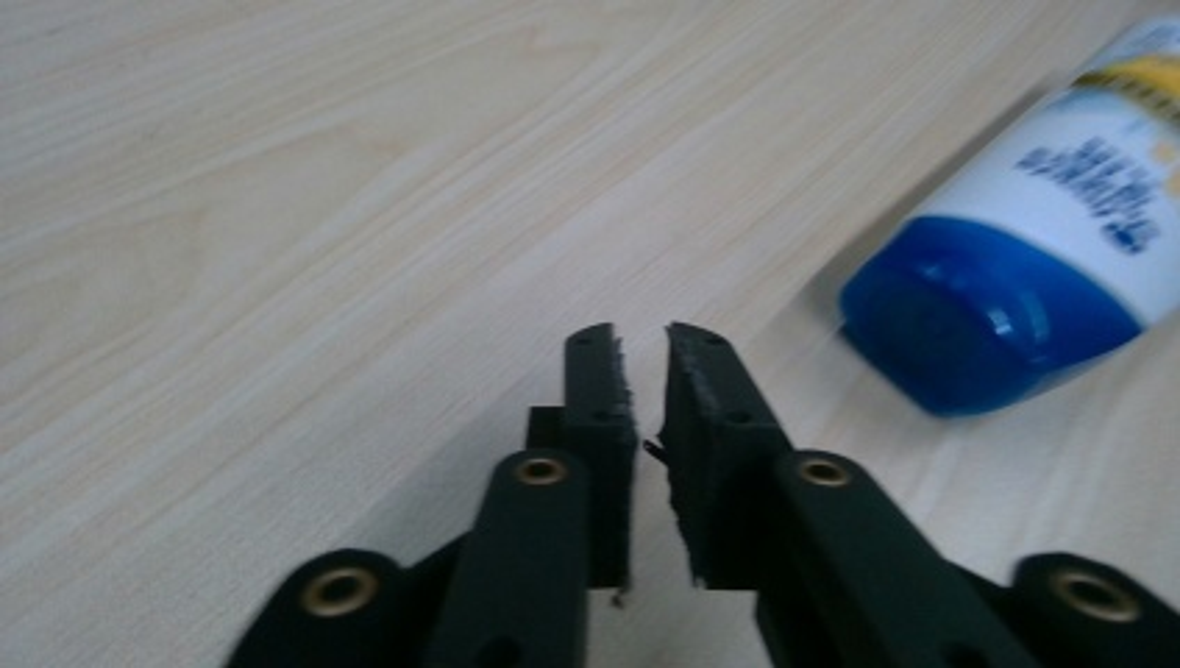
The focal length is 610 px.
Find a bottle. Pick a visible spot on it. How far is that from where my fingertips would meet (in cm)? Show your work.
Where the fingertips would meet: at (641, 374), depth ≈ 11.4 cm
Bottle: at (1022, 276), depth ≈ 12.5 cm
Forward = object depth − fingertip depth = 12.5 − 11.4 = 1.1 cm
Right of the fingertips ≈ 8.0 cm
Down from the fingertips ≈ -1.9 cm
Total distance = √(forward² + right² + down²) = √(1.1² + 8.0² + (-1.9)²) = 8.3 cm
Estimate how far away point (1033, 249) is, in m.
0.128
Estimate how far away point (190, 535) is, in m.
0.114
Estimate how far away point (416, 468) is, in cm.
12.5
